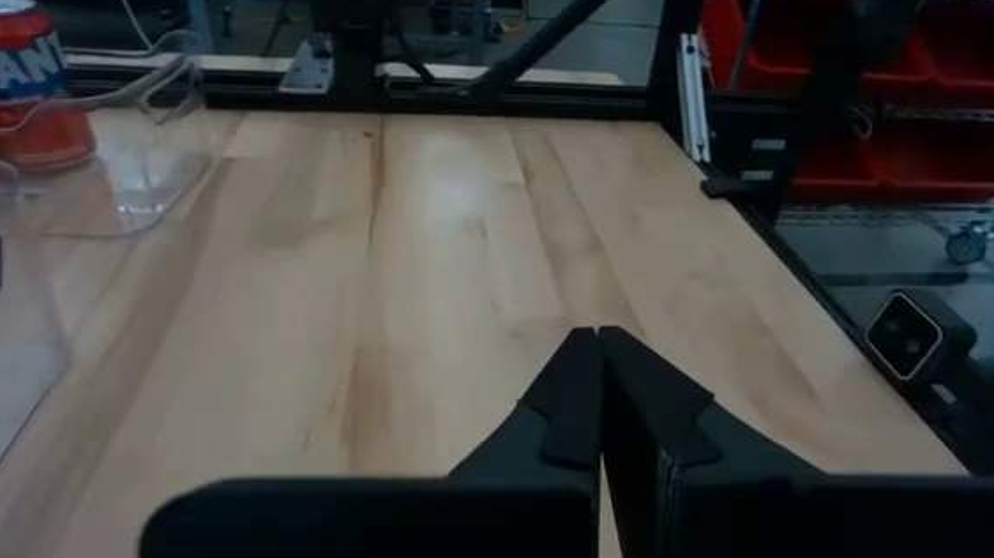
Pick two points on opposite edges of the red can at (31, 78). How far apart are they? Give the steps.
True span ~ 12.9 cm
Edges: (31, 0), (31, 170)
Span in the image = 170 - 0 = 170 px
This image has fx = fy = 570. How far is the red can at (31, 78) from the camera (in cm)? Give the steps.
Distance from the camera = focal length * true span / span in the image = 570 * 12.9 / 170 = 43.3 cm
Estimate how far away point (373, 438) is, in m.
0.294
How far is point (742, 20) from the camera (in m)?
1.498
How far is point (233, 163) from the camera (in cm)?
51.7
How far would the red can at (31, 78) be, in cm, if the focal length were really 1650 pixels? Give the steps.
Distance from the camera = focal length * true span / span in the image = 1650 * 12.9 / 170 = 125.2 cm
